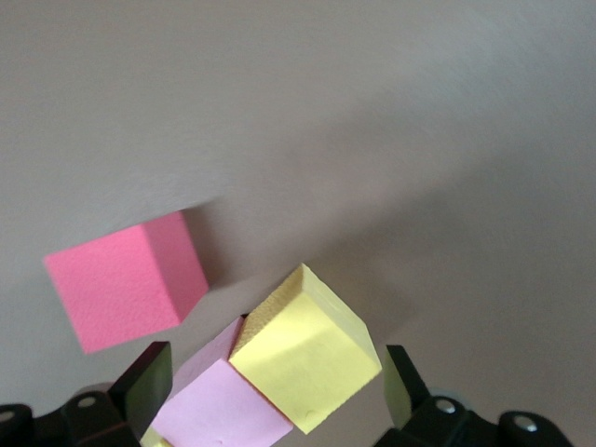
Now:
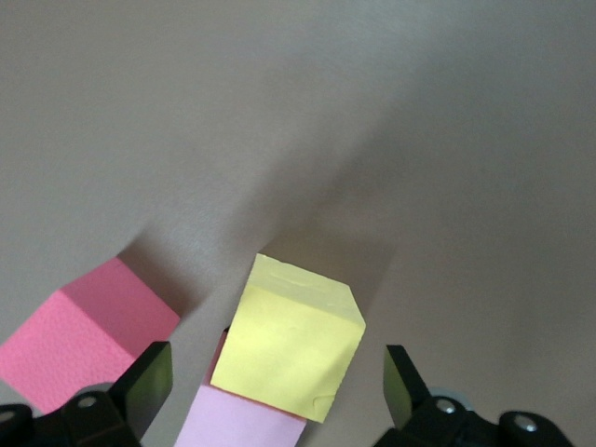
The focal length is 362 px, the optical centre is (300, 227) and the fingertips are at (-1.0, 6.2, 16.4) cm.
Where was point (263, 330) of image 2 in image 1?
[296, 335]
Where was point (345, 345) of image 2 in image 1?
[357, 378]
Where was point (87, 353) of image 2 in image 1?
[135, 289]
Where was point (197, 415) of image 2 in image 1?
[203, 383]
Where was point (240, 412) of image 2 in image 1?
[242, 395]
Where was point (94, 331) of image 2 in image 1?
[152, 273]
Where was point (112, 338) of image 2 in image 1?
[164, 286]
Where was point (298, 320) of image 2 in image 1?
[329, 340]
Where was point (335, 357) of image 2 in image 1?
[344, 383]
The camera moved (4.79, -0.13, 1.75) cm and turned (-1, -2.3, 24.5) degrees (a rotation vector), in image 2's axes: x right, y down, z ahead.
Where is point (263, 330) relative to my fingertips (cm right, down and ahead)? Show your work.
In image 1: (296, 335)
Lens distortion: small
Corrected for the turn = (296, 335) rotated by (1, 2.3, -24.5) degrees = (354, 318)
Disparity in x = 354 − 263 = 91 px
Pixels from centre = 354 − 300 = 54 px
Depth = (focal length × move right − pixels from centre × move ahead) / disparity = (362 × 4.79 − 54 × 1.75) / 91 = (1733.98 − 94.5) / 91 = 1639.48 / 91 = 18.0 cm
Right of the camera = (x − centre x) × depth / focal length = (263 − 300) × 18.0 / 362 = -1.8 cm
Down from the camera = (y − centre y) × depth / focal length = (330 − 227) × 18.0 / 362 = 5.1 cm
Offset = (right, down, depth) − fingertips = (-1.8, 5.1, 18.0) − (-1.0, 6.2, 16.4) = (-0.8, -1.1, 1.6) cm
Between the fingers? no
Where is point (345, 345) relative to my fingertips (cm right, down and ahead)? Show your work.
In image 1: (357, 378)
Lens distortion: small
Corrected for the turn = (357, 378) rotated by (1, 2.3, -24.5) degrees = (428, 332)
Disparity in x = 428 − 345 = 83 px
Pixels from centre = 428 − 300 = 128 px
Depth = (focal length × move right − pixels from centre × move ahead) / disparity = (362 × 4.79 − 128 × 1.75) / 83 = (1733.98 − 224) / 83 = 1509.98 / 83 = 18.2 cm
Right of the camera = (x − centre x) × depth / focal length = (345 − 300) × 18.2 / 362 = 2.3 cm
Down from the camera = (y − centre y) × depth / focal length = (345 − 227) × 18.2 / 362 = 5.9 cm
Offset = (right, down, depth) − fingertips = (2.3, 5.9, 18.2) − (-1.0, 6.2, 16.4) = (3.3, -0.3, 1.8) cm
Between the fingers? no
